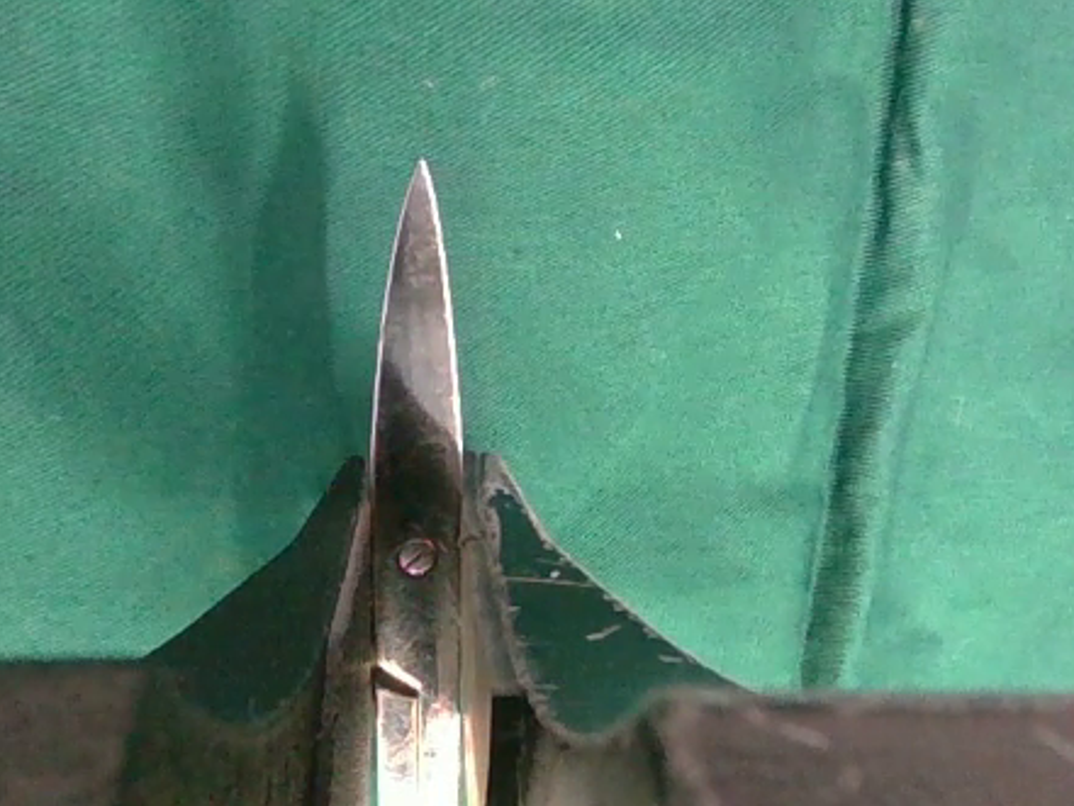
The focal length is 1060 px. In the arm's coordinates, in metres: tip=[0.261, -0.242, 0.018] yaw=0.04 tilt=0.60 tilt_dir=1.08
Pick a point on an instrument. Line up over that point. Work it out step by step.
Instrument: at (415, 746)
Spot straight below the gripper: (416, 472)
Error right in the image: about -0.009 m
Error up in the image: about -0.024 m
Image right, in the arm's axes = (cos(yaw), sin(yaw)) = (cos(0.04), sin(0.04)) = (0.999, 0.040)
Image up, in the arm's axes = (-sin(yaw), cos(yaw)) = (-0.040, 0.999)
Move = error right * image right + error up * image up = -0.009 * (0.999, 0.040) + (-0.024) * (-0.040, 0.999) = (-0.008, -0.024) m
Target = tip + move = (0.261, -0.242) + (-0.008, -0.024) = (0.253, -0.266) m
Distance to move = sqrt((-0.008)^2 + (-0.024)^2) = 0.025 m
Lined up already (within 0.02 m)? 0.025 >= 0.02, so no
